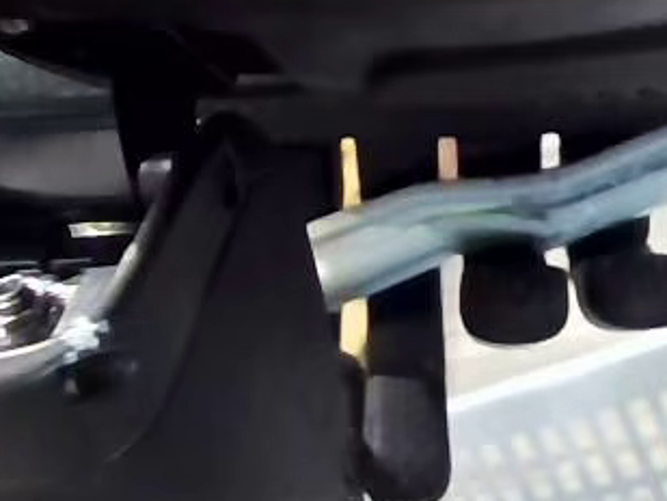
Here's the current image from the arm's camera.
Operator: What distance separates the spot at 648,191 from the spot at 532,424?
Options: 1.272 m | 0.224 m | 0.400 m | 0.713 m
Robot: 0.224 m
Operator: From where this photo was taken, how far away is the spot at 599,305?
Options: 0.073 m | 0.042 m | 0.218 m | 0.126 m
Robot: 0.126 m
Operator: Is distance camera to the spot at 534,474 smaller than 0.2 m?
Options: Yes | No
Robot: No
